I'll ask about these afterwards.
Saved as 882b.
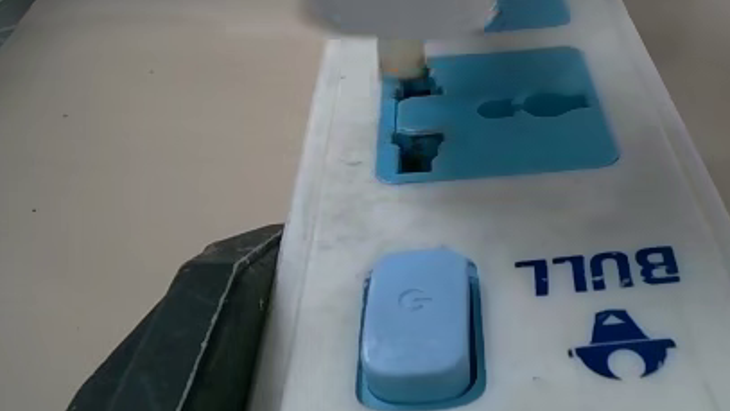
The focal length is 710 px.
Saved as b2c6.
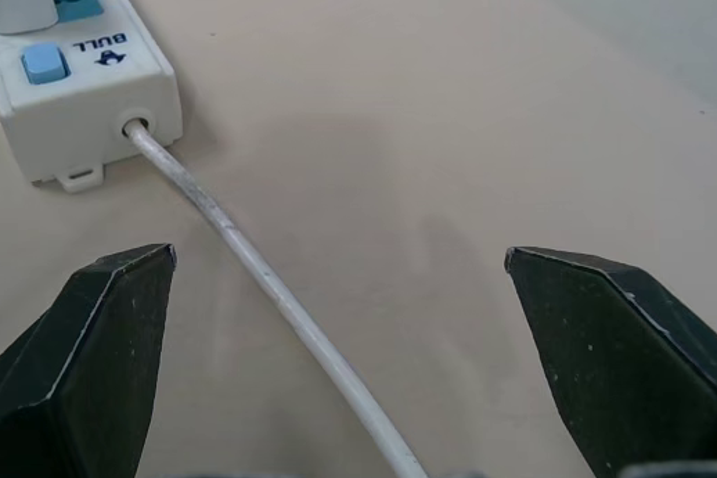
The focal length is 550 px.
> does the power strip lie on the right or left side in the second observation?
left
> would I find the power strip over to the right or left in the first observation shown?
right
